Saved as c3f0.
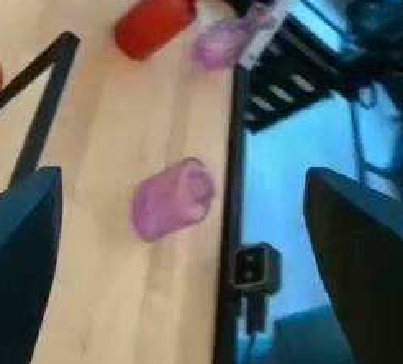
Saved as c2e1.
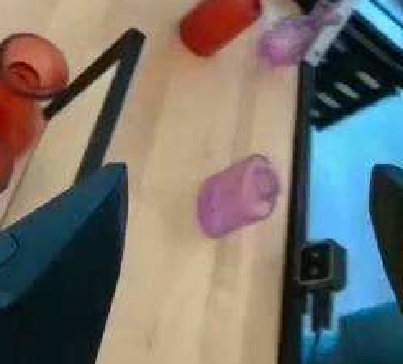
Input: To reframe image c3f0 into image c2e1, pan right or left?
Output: Left
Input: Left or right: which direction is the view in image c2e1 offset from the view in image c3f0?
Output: Left
